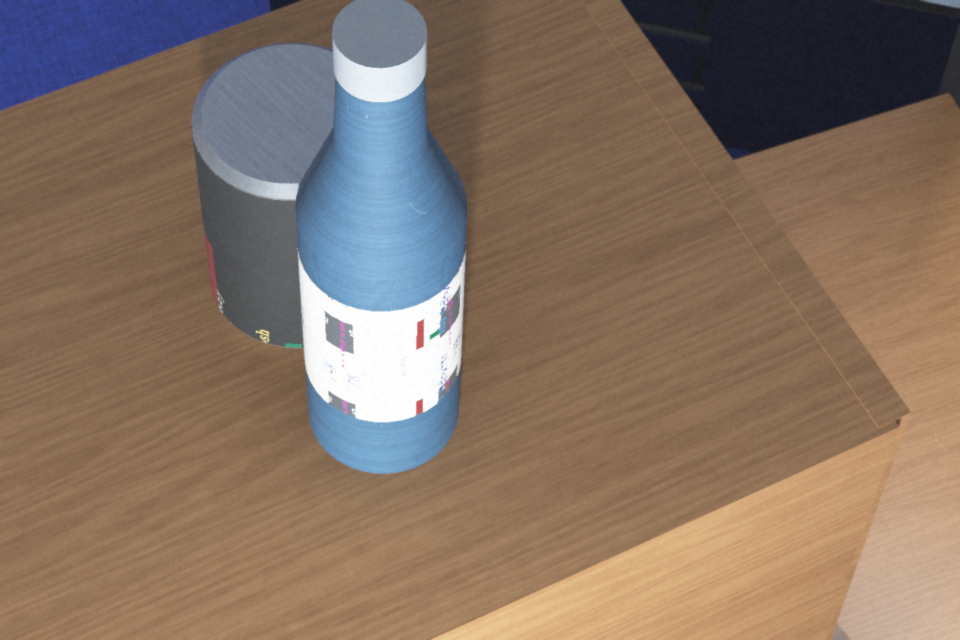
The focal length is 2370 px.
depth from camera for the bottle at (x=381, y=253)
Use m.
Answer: 0.804 metres
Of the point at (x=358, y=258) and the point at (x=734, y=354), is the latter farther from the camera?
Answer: Yes
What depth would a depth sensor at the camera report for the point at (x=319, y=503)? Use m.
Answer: 0.917 metres
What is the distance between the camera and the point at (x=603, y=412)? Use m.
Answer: 0.944 metres
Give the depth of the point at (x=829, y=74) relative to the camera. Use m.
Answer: 2.226 metres
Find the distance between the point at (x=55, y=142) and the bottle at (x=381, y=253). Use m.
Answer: 0.258 metres
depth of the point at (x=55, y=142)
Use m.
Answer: 1.009 metres
